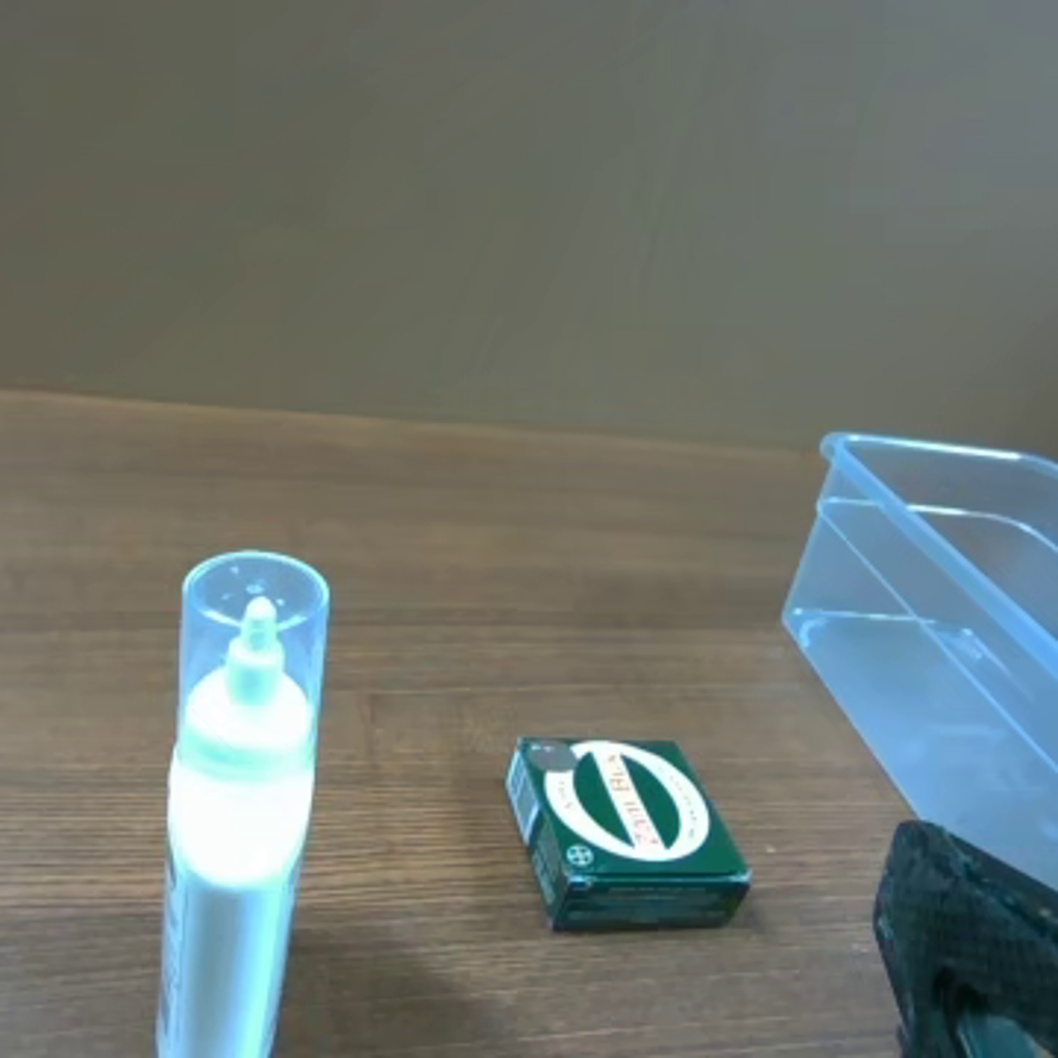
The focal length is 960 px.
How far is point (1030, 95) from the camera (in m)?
0.592
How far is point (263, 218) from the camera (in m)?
0.557
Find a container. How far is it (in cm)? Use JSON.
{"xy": [994, 598], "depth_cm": 33.0}
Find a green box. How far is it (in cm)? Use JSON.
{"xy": [636, 856], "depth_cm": 30.0}
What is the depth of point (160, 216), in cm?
54.7
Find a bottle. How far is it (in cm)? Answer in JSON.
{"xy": [230, 912], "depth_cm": 18.5}
